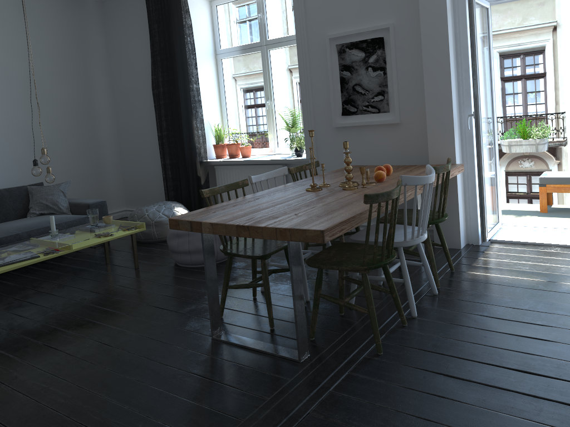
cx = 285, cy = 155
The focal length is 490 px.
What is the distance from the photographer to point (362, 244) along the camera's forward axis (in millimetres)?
2877

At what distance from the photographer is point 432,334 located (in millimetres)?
2617

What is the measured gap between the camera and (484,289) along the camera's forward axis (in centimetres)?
316

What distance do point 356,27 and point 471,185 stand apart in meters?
1.76

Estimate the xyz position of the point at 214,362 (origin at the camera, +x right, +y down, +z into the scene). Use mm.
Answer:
(-366, 1071, 2526)

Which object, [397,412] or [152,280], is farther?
[152,280]

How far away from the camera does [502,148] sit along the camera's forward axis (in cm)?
546

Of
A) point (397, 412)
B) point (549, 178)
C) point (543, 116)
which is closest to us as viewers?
point (397, 412)

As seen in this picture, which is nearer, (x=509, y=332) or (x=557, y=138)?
(x=509, y=332)

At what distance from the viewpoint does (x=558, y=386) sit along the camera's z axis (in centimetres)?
207

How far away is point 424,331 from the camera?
2.66m

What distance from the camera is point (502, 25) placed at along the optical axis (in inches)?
451

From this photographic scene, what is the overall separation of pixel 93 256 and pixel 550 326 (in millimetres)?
4047

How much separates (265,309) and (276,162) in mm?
2301

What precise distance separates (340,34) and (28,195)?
379 centimetres

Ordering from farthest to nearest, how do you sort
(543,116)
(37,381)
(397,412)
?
(543,116) → (37,381) → (397,412)

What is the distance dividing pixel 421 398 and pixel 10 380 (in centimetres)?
205

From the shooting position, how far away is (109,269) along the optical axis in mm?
4367

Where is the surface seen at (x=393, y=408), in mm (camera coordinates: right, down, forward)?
(445, 1042, 2014)

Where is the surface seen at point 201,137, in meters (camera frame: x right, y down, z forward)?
(-0.97, -0.20, 5.71)

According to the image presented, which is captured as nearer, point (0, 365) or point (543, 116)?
point (0, 365)

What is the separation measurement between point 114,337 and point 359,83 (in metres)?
2.99

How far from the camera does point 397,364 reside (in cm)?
235
